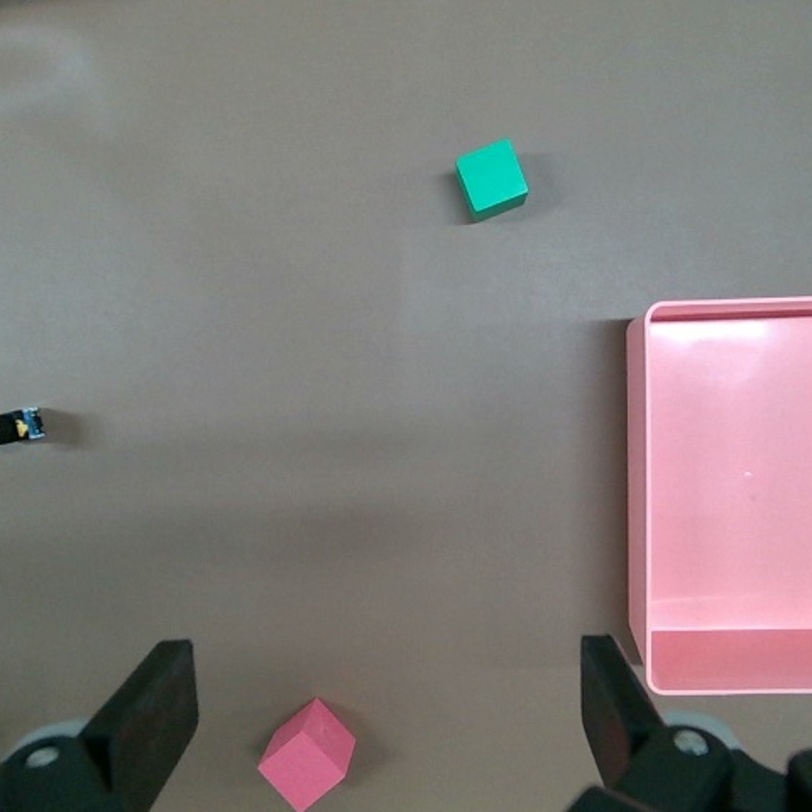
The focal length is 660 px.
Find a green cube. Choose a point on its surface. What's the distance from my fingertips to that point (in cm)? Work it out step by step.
Where the fingertips would meet: at (388, 647), depth ≈ 16.4 cm
Green cube: at (489, 173), depth ≈ 55.5 cm
Ahead = object depth - fingertip depth = 55.5 - 16.4 = 39.1 cm
Right of the fingertips ≈ 6.0 cm
Down from the fingertips ≈ -26.0 cm
Straight-line distance = √(ahead² + right² + down²) = √(39.1² + 6.0² + (-26.0)²) = 47.3 cm
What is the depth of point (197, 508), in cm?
65.0
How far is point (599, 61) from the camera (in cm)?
58.7
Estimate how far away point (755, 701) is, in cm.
63.3
